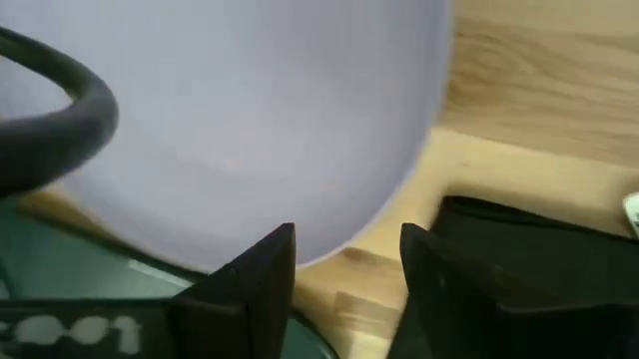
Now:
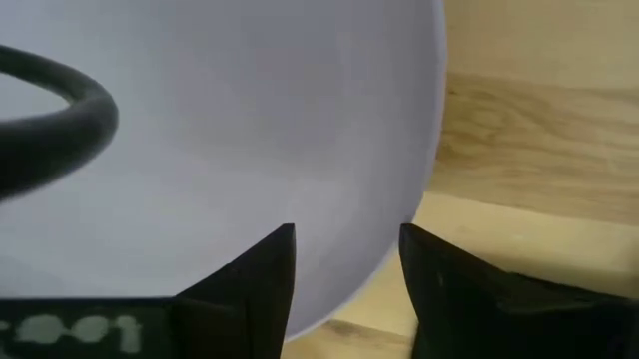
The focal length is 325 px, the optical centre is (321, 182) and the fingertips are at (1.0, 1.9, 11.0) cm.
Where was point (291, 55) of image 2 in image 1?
out of view
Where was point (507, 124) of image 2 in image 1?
[509, 66]
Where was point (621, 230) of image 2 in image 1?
[605, 169]
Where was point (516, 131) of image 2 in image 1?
[517, 73]
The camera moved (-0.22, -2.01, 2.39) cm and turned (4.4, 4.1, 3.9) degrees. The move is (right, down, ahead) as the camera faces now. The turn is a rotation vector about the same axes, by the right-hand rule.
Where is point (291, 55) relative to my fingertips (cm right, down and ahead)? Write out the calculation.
In image 1: out of view, so can't triangulate
Depth ≈ 11.0 cm
Right of the camera = (x - centre x) * depth / focal length = (291 - 321) * 11.0 / 325 = -1.0 cm
Down from the camera = (y - centre y) * depth / focal length = (55 - 182) * 11.0 / 325 = -4.3 cm
From the fingertips = (right, down, depth) - fingertips = (-1.0, -4.3, 11.0) - (1.0, 1.9, 11.0) = (-2.0, -6.2, 0.0) cm
Between the fingers? no
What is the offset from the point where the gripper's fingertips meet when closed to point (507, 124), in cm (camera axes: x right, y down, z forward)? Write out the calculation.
In image 1: (509, 66)
Lens distortion: small
Without the rotation = (509, 66) rotated by (-4.4, -4.1, -3.9) degrees = (468, 86)
Disparity in x = 468 - 507 = -39 px
Pixels from centre = 468 - 321 = 147 px
Depth = (focal length * move right - pixels from centre * move ahead) / disparity = (325 * (-0.22) - 147 * 2.39) / (-39) = (-71.5 - 351.33) / (-39) = -422.83 / (-39) = 10.8 cm
Right of the camera = (x - centre x) * depth / focal length = (507 - 321) * 10.8 / 325 = 6.2 cm
Down from the camera = (y - centre y) * depth / focal length = (124 - 182) * 10.8 / 325 = -1.9 cm
From the fingertips = (right, down, depth) - fingertips = (6.2, -1.9, 10.8) - (1.0, 1.9, 11.0) = (5.2, -3.8, -0.2) cm
Between the fingers? no
